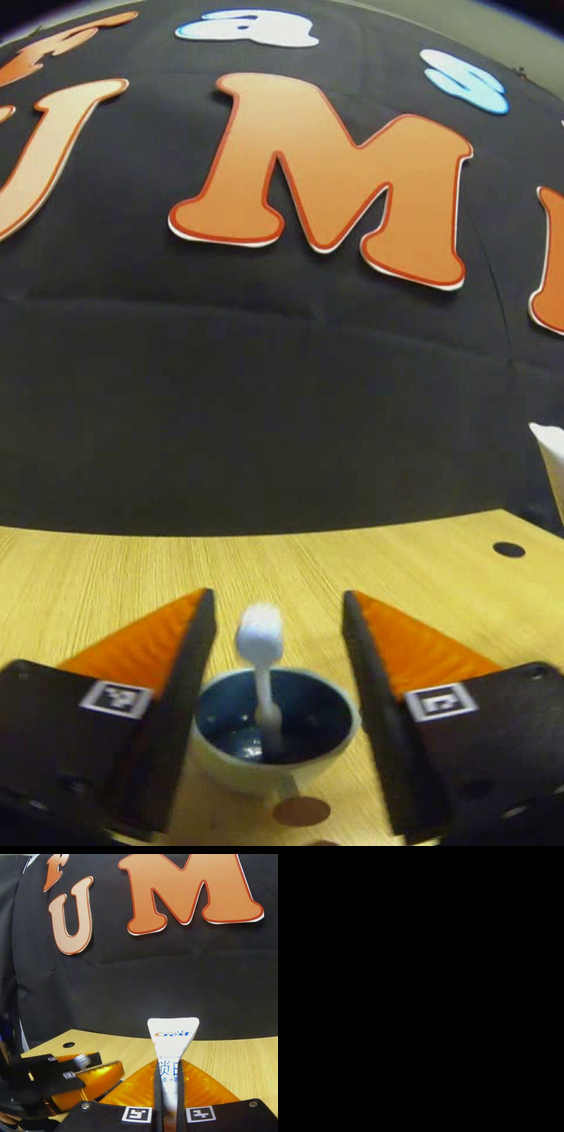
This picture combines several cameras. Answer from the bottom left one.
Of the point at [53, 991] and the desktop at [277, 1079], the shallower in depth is the desktop at [277, 1079].
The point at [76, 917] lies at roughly fifty-two centimetres from the camera.
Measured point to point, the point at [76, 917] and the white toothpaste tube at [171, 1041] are fifty-eight centimetres apart.
